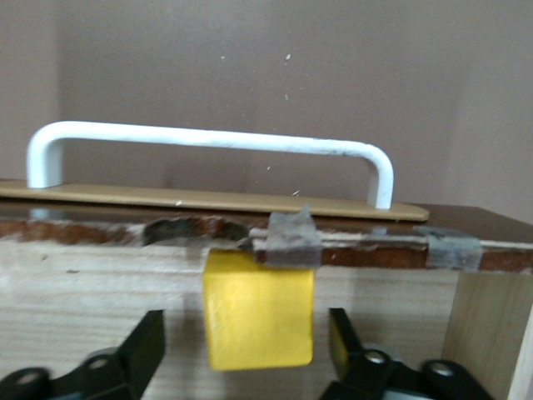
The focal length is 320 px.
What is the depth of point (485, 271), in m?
0.126
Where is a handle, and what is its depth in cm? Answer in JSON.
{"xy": [208, 137], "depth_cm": 14.1}
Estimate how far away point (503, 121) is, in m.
0.297
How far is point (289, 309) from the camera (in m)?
0.133
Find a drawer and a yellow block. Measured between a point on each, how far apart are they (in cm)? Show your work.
Drawer: pixel (100, 283), depth: about 18.3 cm
Yellow block: pixel (258, 310), depth: about 13.2 cm
Difference across the image: about 9.2 cm
Depth difference = 18.3 - 13.2 = 5.1 cm
Straight-line distance = sqrt(difference across the image^2 + depth difference^2) = sqrt(9.2^2 + 5.1^2) = 10.5 cm
